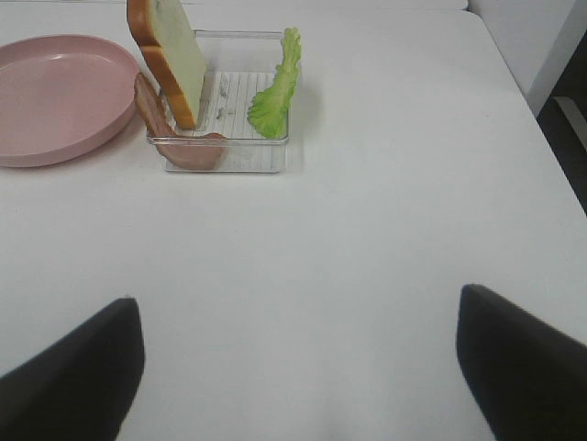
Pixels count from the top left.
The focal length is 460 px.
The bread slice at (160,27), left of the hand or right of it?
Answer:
left
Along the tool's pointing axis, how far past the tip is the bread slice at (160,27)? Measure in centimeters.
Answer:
approx. 35.6 cm
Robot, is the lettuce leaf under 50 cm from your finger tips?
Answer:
yes
